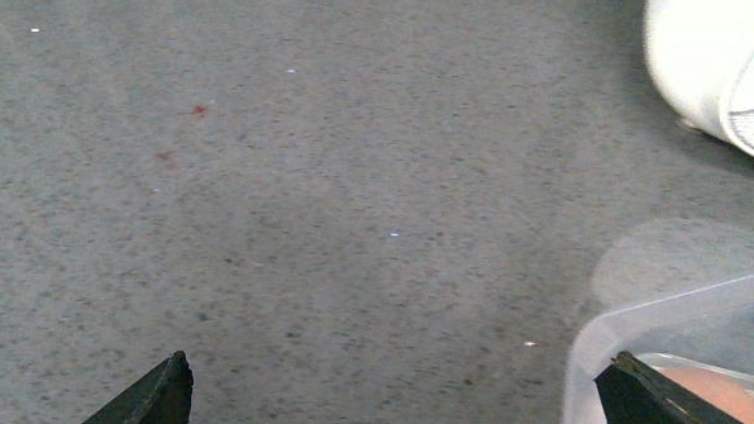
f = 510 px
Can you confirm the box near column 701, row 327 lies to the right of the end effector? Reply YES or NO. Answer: YES.
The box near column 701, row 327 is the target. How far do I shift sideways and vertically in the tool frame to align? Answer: Right 0.149 m and down 0.067 m.
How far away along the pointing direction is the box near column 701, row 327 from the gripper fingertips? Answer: ~0.102 m.
